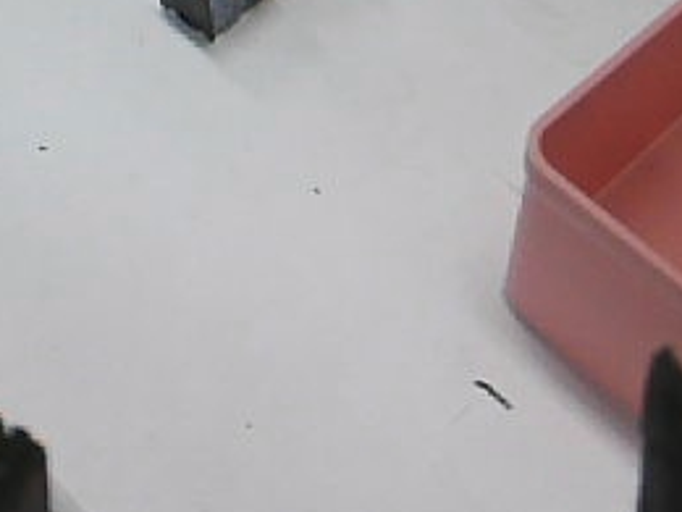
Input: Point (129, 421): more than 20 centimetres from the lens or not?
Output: Yes.
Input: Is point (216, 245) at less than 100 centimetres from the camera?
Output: Yes.
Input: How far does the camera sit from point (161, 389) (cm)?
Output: ~44.9 centimetres.
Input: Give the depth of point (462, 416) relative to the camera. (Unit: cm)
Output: ~45.5 centimetres.
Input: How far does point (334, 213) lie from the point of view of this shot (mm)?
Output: ~488 millimetres.
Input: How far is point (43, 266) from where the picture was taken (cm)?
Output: ~46.6 centimetres.
